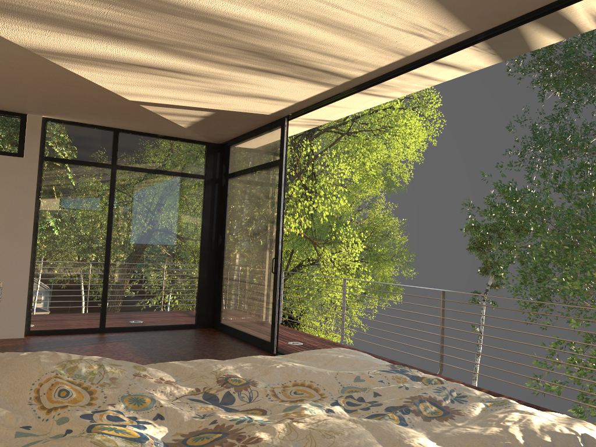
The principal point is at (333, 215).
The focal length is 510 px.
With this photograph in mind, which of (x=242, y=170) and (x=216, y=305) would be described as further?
(x=216, y=305)

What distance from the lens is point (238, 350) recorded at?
544 centimetres

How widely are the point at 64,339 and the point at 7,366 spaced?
457 cm

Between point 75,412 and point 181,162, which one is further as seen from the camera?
point 181,162

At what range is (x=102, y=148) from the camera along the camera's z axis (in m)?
6.24

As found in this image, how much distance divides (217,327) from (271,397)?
16.9ft

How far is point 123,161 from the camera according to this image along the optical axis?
20.9 ft

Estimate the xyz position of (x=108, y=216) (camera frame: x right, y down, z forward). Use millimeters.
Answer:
(-2736, 12, 6243)

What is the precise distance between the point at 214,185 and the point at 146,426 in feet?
19.2

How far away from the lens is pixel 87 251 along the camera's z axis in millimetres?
6101

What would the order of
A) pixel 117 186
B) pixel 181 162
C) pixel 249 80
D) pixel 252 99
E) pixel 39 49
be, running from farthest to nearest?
pixel 181 162, pixel 117 186, pixel 252 99, pixel 249 80, pixel 39 49

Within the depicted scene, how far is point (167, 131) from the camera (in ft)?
20.1

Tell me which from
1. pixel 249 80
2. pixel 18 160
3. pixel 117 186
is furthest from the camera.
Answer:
pixel 117 186

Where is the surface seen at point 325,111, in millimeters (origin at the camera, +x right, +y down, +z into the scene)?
(-87, -1099, 5416)

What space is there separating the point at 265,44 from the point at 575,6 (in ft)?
5.86

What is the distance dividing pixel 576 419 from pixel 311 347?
4.39m

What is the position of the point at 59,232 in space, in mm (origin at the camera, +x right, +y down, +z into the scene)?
(-3180, 193, 5951)

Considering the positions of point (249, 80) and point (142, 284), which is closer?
point (249, 80)

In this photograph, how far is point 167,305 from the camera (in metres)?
6.58

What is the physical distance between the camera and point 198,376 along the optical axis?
1.90 metres

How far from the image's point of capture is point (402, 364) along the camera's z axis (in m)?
5.04

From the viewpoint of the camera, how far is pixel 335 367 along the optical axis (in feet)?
7.43

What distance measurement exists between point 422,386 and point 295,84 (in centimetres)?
285
